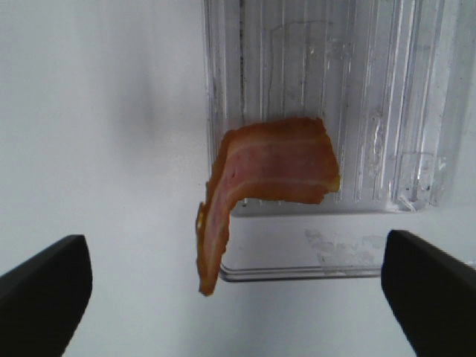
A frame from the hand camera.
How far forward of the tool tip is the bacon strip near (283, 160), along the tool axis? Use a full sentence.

Along the tool axis, the bacon strip near (283, 160) sits beyond the tool tip by 8.7 cm.

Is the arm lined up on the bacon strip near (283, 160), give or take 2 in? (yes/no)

yes

